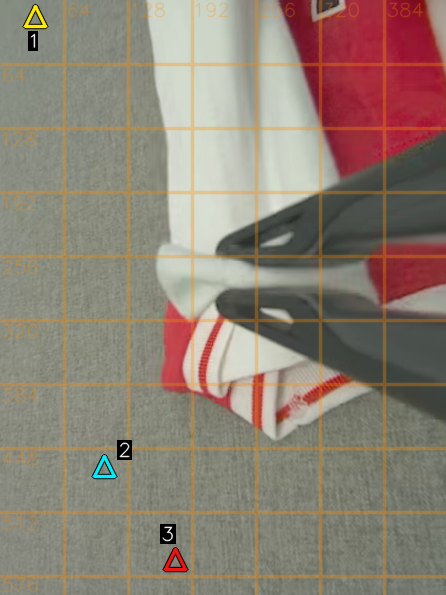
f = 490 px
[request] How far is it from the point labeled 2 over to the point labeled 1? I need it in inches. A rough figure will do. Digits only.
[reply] 12
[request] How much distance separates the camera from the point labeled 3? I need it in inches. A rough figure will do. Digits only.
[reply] 7
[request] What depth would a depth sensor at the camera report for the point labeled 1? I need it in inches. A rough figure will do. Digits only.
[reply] 13
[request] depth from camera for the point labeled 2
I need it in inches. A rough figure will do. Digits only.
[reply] 8
